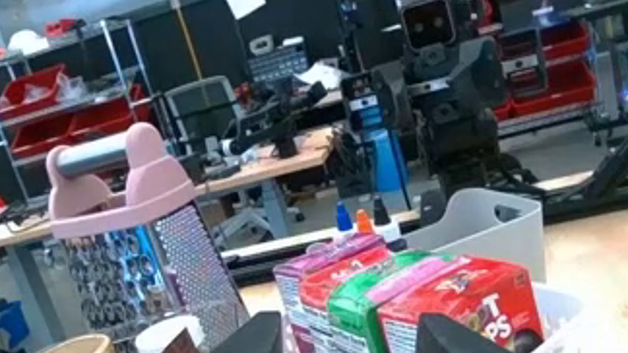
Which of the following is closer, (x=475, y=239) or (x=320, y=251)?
(x=320, y=251)

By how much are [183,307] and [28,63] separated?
4.949 metres

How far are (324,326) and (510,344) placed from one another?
10.7cm

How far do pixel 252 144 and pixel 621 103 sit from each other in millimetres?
2892

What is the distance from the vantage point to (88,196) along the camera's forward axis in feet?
1.716

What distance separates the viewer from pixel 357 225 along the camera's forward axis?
1.761 feet

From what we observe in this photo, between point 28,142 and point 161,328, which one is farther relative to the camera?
point 28,142

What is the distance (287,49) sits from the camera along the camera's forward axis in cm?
426.7

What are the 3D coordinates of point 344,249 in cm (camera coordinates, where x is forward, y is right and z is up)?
(42.9, 2.0, -5.0)

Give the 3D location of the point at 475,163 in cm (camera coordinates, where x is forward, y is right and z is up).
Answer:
(73.9, 18.7, 1.3)

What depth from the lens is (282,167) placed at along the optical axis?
7.004 feet

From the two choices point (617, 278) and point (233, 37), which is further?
point (233, 37)

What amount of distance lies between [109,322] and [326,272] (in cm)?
21.2

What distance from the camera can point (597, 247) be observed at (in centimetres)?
63.0

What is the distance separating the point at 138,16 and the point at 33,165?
1.516 m

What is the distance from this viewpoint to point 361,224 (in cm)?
53.5

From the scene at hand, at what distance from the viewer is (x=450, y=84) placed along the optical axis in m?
0.542

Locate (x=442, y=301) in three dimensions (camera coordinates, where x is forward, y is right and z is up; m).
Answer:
(0.305, 0.063, -0.062)

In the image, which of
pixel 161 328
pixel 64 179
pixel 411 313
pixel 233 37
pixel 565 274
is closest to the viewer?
pixel 411 313

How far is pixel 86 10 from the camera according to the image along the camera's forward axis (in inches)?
183.27

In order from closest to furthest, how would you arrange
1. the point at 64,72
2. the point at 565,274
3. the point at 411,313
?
the point at 411,313 → the point at 565,274 → the point at 64,72

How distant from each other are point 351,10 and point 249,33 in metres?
0.736

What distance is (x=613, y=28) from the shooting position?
410.2 cm
